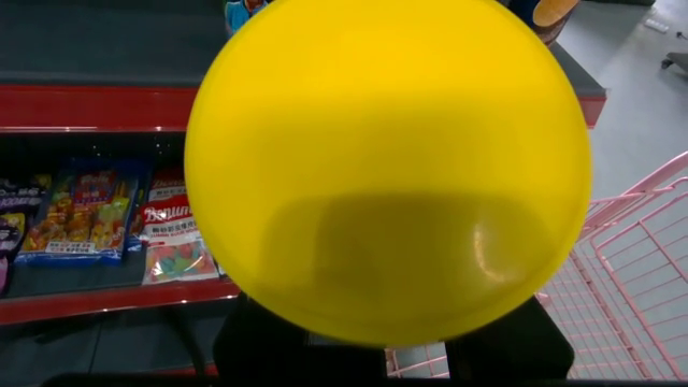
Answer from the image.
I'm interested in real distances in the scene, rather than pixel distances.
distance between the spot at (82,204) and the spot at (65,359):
488 millimetres
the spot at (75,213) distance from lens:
655 millimetres
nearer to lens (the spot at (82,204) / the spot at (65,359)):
the spot at (82,204)
